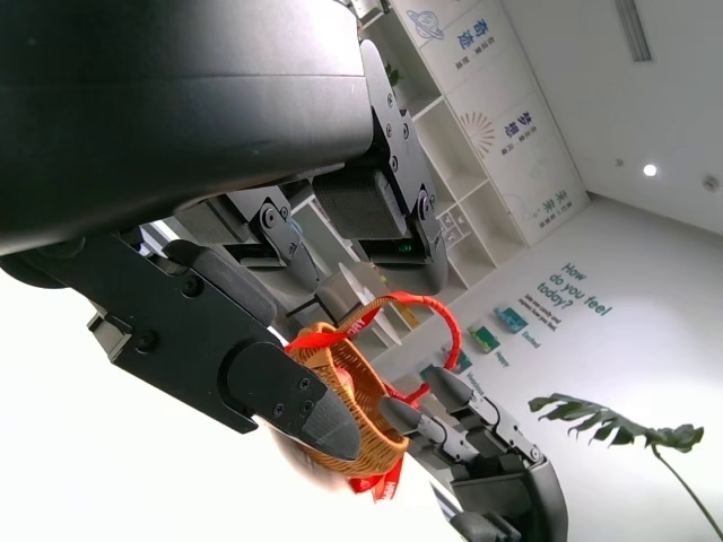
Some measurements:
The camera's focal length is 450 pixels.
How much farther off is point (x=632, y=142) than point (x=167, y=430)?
2.80 metres
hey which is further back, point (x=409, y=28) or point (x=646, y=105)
Point (x=409, y=28)
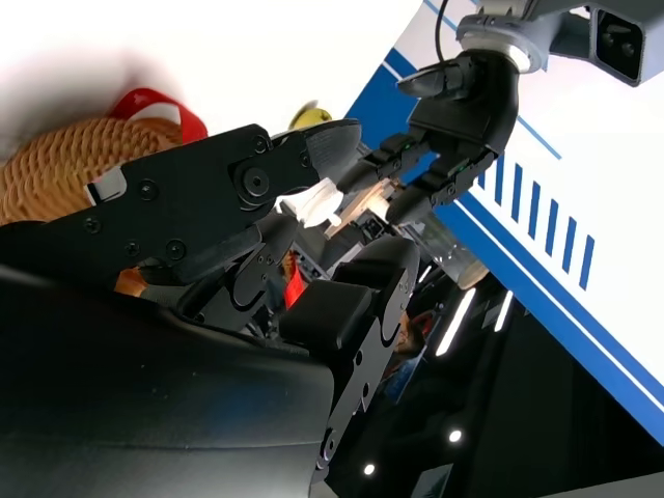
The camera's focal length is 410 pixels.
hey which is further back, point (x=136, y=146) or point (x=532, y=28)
Point (x=532, y=28)
